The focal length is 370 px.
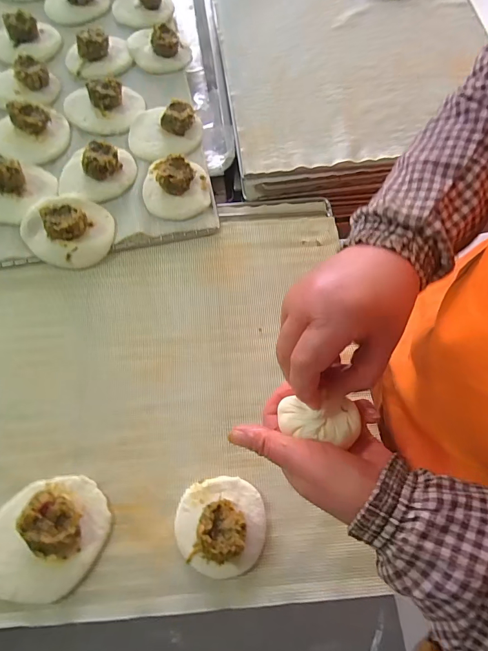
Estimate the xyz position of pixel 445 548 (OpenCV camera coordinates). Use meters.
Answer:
(0.108, 0.120, 0.202)

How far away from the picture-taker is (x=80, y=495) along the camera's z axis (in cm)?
34.2

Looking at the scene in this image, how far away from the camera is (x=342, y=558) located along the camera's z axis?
13.15 inches

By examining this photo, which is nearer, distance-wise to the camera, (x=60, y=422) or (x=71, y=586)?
(x=71, y=586)

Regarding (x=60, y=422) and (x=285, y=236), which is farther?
(x=285, y=236)

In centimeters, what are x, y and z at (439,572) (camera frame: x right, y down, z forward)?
(10.4, 13.1, 19.8)

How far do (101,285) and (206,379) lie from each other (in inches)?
6.38

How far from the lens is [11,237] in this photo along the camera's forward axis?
421 mm

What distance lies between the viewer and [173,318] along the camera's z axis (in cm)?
40.8

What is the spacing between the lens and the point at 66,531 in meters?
0.317

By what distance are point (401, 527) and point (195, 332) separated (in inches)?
10.29

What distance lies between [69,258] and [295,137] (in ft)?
1.044

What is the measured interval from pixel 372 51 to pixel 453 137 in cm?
38.4

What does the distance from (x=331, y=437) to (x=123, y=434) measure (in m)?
0.218

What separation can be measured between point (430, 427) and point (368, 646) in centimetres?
25.5

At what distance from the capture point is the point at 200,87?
0.544m

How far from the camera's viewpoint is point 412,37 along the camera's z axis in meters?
0.549

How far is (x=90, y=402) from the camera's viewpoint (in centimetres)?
37.2

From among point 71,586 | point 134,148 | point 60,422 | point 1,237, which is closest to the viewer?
point 71,586

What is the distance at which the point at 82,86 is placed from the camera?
50.2 cm

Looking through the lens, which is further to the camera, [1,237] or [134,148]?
[134,148]

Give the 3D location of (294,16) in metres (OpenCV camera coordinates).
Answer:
(0.076, -0.471, 0.554)

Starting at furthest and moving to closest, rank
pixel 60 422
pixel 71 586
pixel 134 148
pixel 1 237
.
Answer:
pixel 134 148 → pixel 1 237 → pixel 60 422 → pixel 71 586
